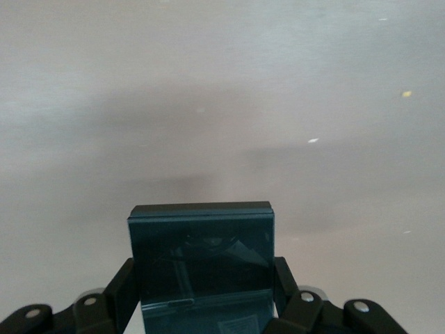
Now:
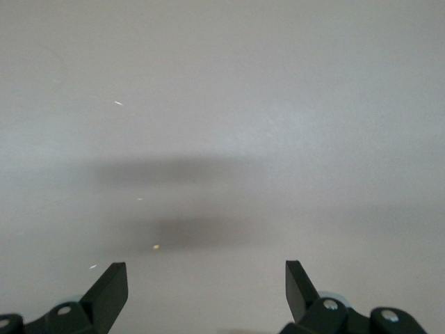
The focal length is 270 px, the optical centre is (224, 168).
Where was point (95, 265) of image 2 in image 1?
[323, 141]
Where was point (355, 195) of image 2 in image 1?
out of view
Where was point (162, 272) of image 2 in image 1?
[419, 133]
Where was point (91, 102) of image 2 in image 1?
out of view
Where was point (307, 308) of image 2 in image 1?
on the gripper
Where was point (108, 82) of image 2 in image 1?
out of view
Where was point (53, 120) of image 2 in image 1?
out of view
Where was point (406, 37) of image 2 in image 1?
out of view
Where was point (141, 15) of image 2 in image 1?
out of view
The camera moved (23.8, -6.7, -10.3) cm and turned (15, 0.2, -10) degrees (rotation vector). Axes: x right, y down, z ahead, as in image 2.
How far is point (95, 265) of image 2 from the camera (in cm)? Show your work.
In image 1: (323, 141)
Lens distortion: small
Without the rotation = (323, 141) rotated by (-15, -0.2, 10) degrees = (321, 230)
Disparity in x = 321 - 95 = 226 px
Pixels from centre = 321 - 224 = 97 px
Depth = (focal length * move right - pixels from centre * move ahead) / disparity = (270 * 23.8 - 97 * (-10.3)) / 226 = (6426 - (-999.1)) / 226 = 7425.1 / 226 = 32.9 cm
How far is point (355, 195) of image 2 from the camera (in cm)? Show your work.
In image 1: out of view, so can't triangulate
Depth by eye ~ 31.6 cm
